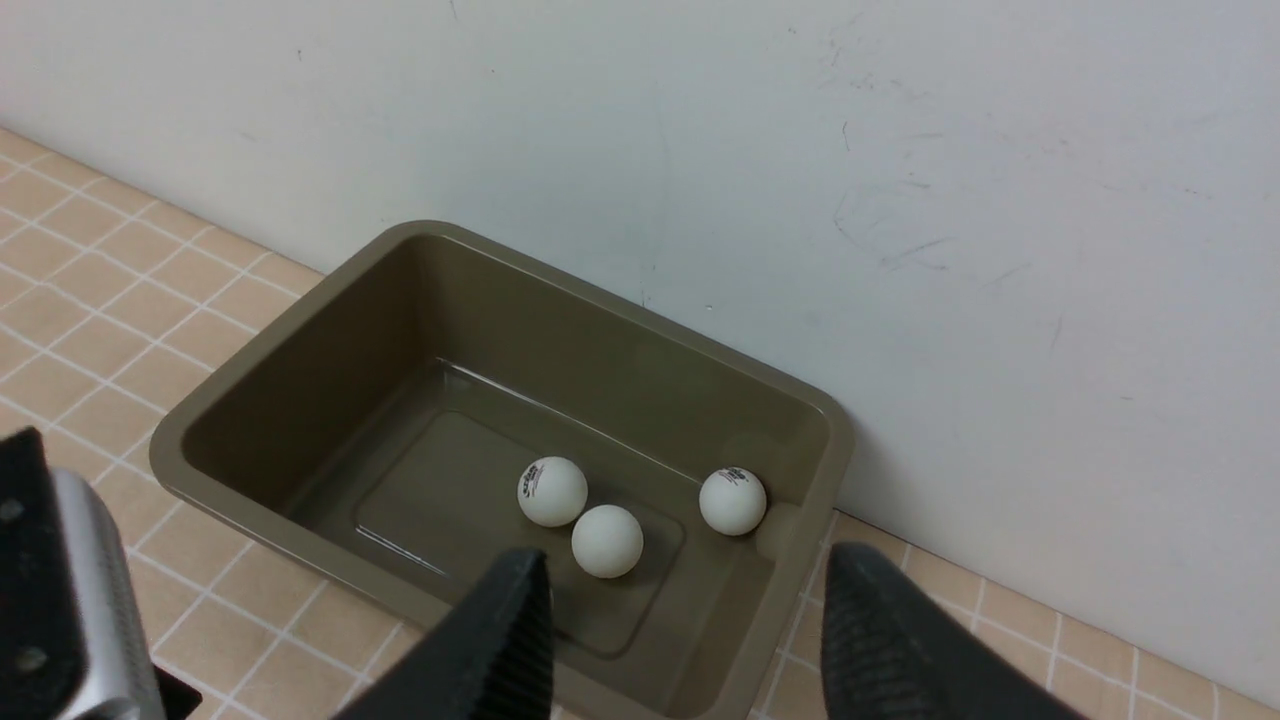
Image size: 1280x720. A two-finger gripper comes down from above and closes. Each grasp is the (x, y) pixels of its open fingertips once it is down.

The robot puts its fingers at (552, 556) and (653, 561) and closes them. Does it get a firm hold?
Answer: Yes

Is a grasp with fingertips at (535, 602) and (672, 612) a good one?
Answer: No

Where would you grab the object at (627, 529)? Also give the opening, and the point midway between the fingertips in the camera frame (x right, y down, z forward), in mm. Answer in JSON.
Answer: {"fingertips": [[552, 544], [654, 569]], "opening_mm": 60, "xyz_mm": [-32, 103, 515]}

